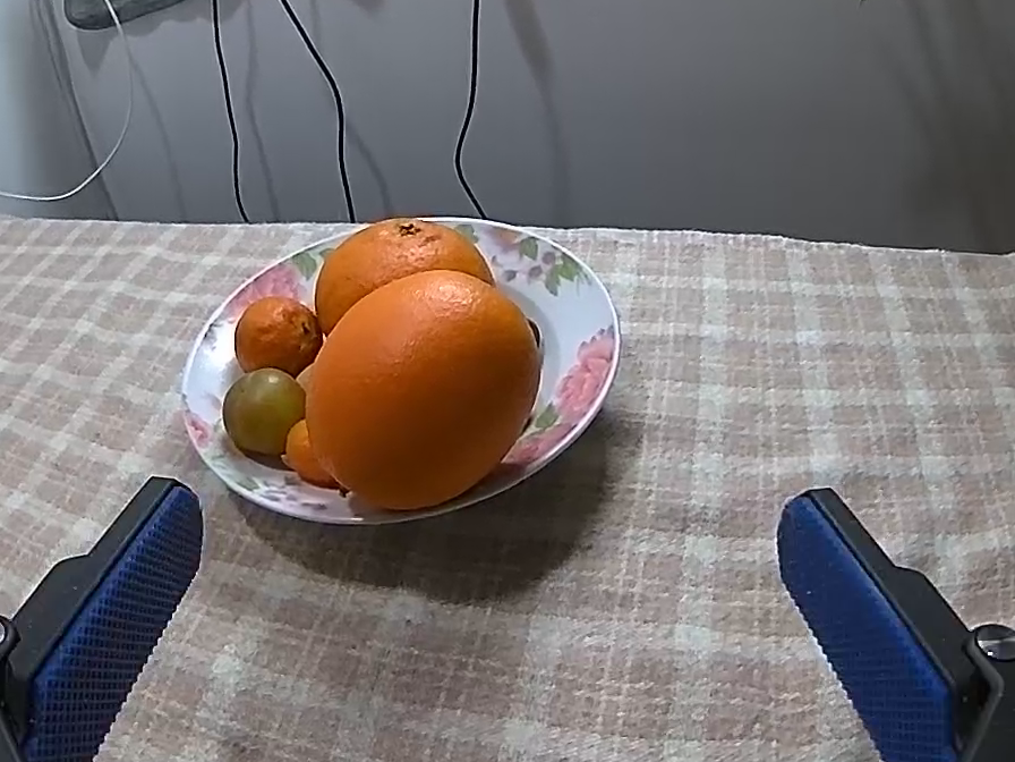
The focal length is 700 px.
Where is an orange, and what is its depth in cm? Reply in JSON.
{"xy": [426, 375], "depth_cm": 19.2}
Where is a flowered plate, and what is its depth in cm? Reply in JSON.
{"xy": [559, 294], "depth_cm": 30.6}
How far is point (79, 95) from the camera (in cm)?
62.9
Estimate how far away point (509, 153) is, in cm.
57.8
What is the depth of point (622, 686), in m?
0.183
